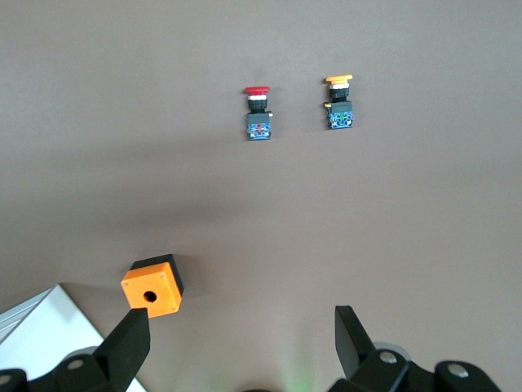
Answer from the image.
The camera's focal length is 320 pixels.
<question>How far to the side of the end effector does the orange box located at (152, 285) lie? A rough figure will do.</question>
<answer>6 in to the left</answer>
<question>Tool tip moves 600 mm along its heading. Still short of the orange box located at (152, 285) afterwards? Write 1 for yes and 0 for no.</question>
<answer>0</answer>
